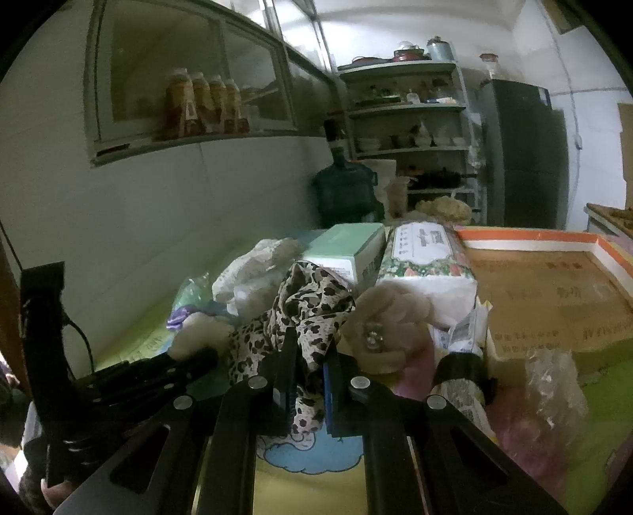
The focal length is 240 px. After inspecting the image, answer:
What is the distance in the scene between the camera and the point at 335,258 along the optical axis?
0.703 ft

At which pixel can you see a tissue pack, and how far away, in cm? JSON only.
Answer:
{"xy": [427, 257], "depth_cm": 19.0}

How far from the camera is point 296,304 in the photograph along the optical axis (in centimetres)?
12.6

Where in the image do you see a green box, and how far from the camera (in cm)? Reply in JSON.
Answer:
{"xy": [348, 249], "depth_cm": 21.9}

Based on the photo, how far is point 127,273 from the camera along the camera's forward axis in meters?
0.312

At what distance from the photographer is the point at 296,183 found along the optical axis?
895 mm

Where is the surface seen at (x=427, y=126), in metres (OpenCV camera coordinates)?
(0.997, -1.241, 1.656)

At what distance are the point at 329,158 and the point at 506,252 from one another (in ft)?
3.966

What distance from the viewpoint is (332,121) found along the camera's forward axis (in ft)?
2.928

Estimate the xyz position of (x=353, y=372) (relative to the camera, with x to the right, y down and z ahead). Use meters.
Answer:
(0.016, 0.038, 0.085)

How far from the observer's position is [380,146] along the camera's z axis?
5.960ft

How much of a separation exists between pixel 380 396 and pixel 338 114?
209.7 cm

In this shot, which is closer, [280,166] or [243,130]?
[243,130]

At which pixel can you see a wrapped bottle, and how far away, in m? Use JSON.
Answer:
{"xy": [463, 356], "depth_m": 0.115}

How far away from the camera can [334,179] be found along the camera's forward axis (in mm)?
969

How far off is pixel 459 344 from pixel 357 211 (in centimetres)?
93.8

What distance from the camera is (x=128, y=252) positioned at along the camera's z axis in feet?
1.033

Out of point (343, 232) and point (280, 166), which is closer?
point (343, 232)

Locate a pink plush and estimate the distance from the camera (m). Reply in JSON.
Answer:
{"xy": [388, 317], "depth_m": 0.169}

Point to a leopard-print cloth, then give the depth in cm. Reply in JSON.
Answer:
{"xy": [305, 313], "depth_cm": 11.9}

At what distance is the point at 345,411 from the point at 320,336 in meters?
0.038

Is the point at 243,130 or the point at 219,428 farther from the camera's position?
the point at 243,130
